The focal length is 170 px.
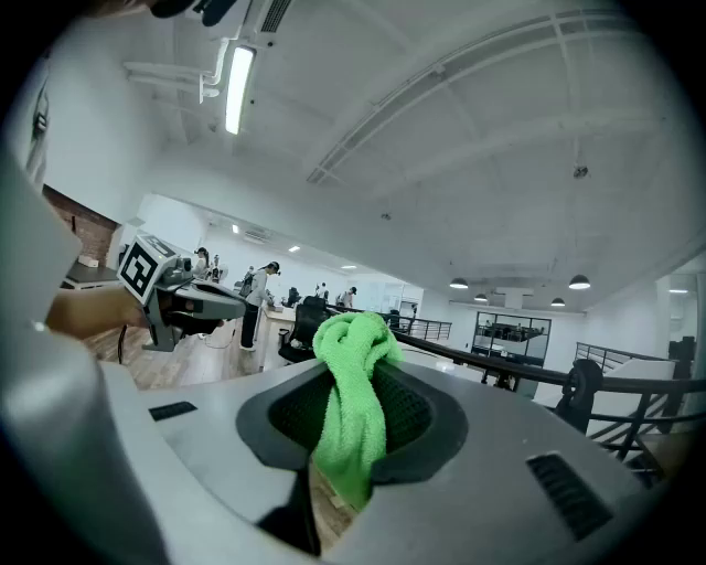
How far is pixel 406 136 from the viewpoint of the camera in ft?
6.621

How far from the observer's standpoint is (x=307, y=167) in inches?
114.85

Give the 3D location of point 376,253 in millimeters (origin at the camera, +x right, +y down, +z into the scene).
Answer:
(594, -690, 4453)

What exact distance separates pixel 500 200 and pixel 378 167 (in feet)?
8.342

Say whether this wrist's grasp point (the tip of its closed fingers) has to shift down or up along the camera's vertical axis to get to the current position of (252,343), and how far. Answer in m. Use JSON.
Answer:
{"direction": "down", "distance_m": 1.133}

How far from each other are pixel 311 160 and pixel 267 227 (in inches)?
61.24

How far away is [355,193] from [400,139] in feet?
5.824

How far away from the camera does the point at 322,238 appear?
12.008 ft

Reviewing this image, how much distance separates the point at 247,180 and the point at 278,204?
80.0cm

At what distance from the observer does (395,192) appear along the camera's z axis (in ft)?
11.049

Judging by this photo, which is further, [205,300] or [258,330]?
[258,330]

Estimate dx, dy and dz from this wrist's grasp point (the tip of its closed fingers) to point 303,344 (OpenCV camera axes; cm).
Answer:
(-72.6, 90.2, 216.5)

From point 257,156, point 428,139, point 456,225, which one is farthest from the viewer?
point 456,225

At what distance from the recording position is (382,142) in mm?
2239

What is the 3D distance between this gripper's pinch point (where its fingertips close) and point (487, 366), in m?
1.333

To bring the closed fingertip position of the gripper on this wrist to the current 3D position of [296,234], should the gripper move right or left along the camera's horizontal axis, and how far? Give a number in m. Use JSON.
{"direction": "left", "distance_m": 1.220}

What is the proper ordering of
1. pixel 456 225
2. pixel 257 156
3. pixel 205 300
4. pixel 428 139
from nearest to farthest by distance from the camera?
pixel 205 300 < pixel 428 139 < pixel 257 156 < pixel 456 225

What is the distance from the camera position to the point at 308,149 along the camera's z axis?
252.6cm

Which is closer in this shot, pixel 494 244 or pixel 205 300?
pixel 205 300

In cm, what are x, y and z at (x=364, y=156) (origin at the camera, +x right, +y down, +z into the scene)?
(17.6, -218.2, 258.6)

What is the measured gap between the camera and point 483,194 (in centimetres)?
261.8

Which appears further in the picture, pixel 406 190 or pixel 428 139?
pixel 406 190

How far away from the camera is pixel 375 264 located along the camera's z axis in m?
4.480

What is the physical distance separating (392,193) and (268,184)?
261.7 cm

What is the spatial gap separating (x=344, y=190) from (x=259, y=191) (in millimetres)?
1839

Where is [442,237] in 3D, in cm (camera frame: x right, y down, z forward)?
(255.3, -118.8, 445.2)

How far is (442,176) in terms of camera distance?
8.487 feet
